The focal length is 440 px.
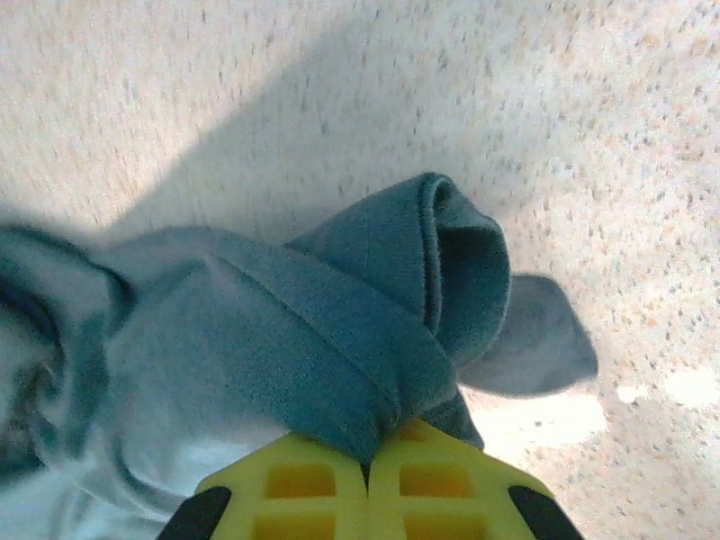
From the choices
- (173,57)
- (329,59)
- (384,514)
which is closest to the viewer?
(384,514)

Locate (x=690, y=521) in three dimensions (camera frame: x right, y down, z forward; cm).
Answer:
(17.7, 13.3, 23.5)

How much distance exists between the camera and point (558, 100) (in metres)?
0.216

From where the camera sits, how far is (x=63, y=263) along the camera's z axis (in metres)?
0.317

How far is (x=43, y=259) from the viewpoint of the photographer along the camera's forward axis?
32.2 cm

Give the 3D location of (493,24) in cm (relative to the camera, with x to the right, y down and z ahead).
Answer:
(6.6, -12.5, 21.8)

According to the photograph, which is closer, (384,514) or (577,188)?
(384,514)

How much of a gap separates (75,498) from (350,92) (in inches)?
13.46

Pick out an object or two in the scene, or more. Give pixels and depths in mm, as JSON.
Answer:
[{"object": "rolled hem", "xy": [371, 326], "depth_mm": 89}]

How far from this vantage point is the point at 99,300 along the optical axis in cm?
30.3

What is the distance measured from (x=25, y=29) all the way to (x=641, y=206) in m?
0.404

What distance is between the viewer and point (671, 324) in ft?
0.722

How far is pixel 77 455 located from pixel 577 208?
33.8cm

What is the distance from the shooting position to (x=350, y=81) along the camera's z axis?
24.4 centimetres

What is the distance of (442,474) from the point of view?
0.071 metres

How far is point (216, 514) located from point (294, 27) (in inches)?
10.11

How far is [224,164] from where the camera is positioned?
0.277m

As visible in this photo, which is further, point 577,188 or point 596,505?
point 596,505
